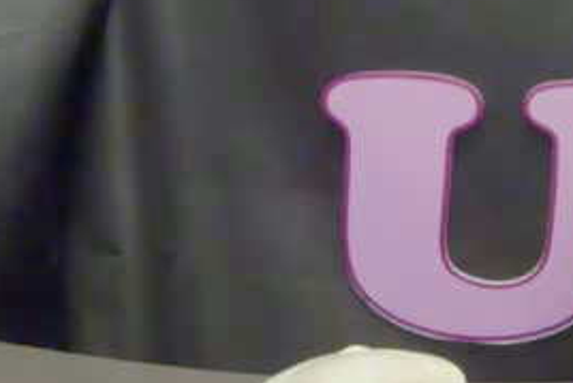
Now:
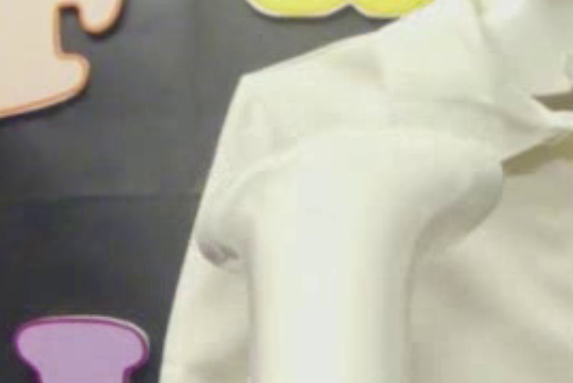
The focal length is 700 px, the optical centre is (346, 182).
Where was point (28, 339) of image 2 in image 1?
[340, 94]
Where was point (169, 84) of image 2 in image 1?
out of view
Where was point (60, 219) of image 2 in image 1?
out of view
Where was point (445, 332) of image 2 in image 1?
out of view
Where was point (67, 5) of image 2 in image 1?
out of view
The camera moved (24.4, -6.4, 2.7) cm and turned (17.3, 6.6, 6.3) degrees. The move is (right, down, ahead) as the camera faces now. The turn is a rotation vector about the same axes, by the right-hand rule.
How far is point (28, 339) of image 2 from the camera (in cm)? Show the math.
Same point in image 1: (340, 94)
Lens distortion: too large to triangulate
Depth by eye ≈ 64.6 cm
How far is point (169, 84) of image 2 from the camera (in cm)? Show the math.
Same point in image 1: out of view, so can't triangulate
Depth by eye ≈ 71.3 cm
